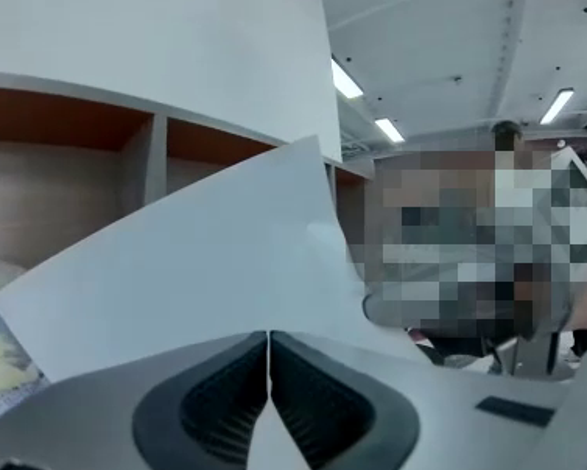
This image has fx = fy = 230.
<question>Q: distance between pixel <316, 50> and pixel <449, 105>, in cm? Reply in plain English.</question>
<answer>Pixel <316, 50> and pixel <449, 105> are 354.8 cm apart.</answer>
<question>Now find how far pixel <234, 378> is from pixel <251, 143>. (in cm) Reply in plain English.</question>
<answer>Pixel <251, 143> and pixel <234, 378> sit about 25.2 cm from each other.</answer>
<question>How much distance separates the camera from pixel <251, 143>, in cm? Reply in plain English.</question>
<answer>Looking through the camera, pixel <251, 143> is about 26.8 cm away.</answer>
